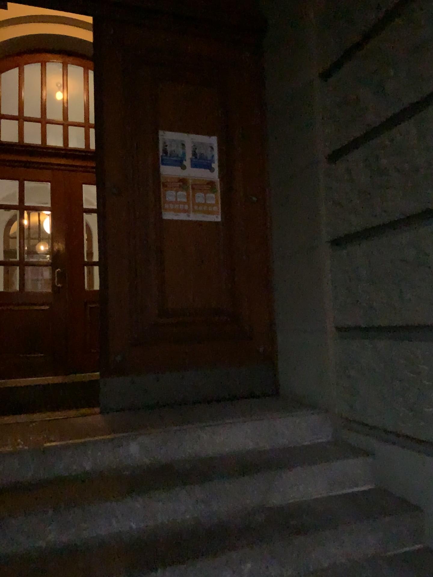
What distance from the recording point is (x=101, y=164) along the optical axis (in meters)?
3.13

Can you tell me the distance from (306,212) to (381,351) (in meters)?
1.03

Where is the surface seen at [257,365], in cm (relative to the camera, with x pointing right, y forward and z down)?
(29, 334, 58)

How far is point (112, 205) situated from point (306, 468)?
1964 mm

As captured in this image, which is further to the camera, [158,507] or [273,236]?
[273,236]

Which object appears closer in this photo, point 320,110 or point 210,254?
point 320,110

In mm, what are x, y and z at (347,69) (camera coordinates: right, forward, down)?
(724, 2627, -1167)

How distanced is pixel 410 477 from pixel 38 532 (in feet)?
5.34

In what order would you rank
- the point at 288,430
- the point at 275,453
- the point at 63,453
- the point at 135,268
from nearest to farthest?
the point at 63,453, the point at 275,453, the point at 288,430, the point at 135,268

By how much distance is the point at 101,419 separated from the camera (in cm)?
266

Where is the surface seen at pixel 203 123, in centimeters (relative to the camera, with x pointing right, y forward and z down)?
(-9, 337, -112)

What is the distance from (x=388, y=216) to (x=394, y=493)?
4.35 ft

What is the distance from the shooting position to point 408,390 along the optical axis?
2.22 meters

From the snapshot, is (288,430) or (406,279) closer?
(406,279)

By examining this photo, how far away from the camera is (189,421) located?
2557mm

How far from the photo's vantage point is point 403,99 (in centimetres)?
222

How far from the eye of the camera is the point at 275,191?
3275mm

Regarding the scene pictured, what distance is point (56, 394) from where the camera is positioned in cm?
402

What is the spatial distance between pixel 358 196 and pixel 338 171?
0.84 ft

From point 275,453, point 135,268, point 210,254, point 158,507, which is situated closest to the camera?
point 158,507

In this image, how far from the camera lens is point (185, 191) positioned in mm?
3264

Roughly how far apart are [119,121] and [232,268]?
1239 mm

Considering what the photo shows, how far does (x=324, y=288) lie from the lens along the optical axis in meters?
2.82
